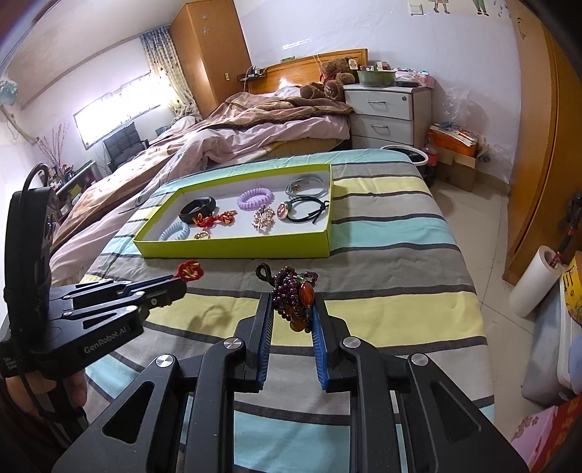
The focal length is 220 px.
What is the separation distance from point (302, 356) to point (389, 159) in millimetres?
348

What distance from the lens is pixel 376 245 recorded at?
8.39 inches

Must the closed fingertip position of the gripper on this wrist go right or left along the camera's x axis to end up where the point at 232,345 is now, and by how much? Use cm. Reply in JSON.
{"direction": "left", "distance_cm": 2.2}

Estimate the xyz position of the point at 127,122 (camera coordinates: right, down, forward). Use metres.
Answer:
(-2.028, -1.525, 1.952)

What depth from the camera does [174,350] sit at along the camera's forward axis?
173 mm

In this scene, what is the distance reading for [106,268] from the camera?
0.963ft

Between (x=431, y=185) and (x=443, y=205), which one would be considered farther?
(x=431, y=185)

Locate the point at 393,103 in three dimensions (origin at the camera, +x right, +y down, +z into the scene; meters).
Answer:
(0.509, -0.689, 0.855)

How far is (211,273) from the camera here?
0.24 m

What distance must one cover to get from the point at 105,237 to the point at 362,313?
2.581ft

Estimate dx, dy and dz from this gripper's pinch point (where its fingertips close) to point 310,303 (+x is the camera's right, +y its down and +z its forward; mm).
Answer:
(10, -7, -21)

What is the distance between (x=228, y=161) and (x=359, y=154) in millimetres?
650

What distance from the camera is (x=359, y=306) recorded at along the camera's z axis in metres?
0.17

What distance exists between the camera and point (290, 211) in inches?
11.32

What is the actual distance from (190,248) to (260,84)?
7.723 ft

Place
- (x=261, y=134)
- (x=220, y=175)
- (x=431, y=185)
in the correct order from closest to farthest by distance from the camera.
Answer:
(x=220, y=175), (x=261, y=134), (x=431, y=185)

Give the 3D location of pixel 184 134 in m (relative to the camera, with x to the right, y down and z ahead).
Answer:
(-0.942, -0.980, 1.677)

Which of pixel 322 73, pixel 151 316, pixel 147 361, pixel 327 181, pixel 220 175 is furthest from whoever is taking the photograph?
pixel 322 73

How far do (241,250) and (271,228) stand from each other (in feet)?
0.18

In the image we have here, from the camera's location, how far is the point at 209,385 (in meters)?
0.05

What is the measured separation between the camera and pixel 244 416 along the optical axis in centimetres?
12.1

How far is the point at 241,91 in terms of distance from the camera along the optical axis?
2022 millimetres

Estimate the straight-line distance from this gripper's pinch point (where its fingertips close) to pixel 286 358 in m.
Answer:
0.06

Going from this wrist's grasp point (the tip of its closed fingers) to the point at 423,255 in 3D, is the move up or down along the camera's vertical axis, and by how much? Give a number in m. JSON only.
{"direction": "up", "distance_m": 0.025}

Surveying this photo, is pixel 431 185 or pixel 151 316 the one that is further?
pixel 431 185

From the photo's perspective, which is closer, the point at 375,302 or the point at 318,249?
the point at 375,302

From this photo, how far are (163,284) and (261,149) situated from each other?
0.88m
